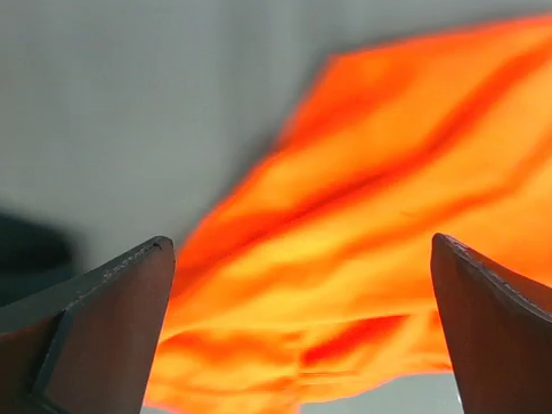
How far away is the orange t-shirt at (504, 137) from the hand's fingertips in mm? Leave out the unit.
164
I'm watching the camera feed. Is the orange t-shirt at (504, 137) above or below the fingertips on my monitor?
above
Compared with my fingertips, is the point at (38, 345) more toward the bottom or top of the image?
bottom
